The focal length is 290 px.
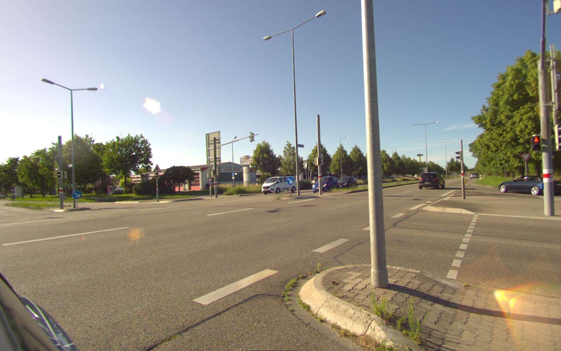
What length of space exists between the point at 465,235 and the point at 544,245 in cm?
148

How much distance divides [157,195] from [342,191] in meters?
32.6

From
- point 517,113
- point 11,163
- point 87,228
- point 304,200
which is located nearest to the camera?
point 87,228

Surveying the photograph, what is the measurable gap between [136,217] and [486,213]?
14.1 m

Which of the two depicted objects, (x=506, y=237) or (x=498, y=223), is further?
(x=498, y=223)

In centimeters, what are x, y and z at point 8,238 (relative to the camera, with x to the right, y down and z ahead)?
(-769, 178, 837)

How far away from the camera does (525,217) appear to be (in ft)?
33.2

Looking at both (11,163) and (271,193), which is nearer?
(271,193)

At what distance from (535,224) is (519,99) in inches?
981

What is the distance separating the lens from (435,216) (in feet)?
35.8

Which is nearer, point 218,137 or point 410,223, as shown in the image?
point 410,223

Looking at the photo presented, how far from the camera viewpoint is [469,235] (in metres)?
7.32

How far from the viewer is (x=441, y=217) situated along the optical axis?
10.4 metres

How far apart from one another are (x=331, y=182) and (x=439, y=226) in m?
20.2

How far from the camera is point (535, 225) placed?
8729mm

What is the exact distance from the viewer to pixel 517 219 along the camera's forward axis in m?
9.83

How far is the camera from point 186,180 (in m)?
48.2

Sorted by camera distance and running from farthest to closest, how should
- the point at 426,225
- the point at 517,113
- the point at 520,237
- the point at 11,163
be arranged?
the point at 11,163 > the point at 517,113 > the point at 426,225 > the point at 520,237

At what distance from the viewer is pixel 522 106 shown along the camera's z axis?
90.3 feet

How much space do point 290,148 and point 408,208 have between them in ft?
150

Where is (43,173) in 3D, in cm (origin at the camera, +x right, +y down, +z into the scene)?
(-3982, -16, 4995)

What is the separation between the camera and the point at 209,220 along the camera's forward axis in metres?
11.0

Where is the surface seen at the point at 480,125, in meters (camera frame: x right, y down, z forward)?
(21.56, -5.01, 30.72)
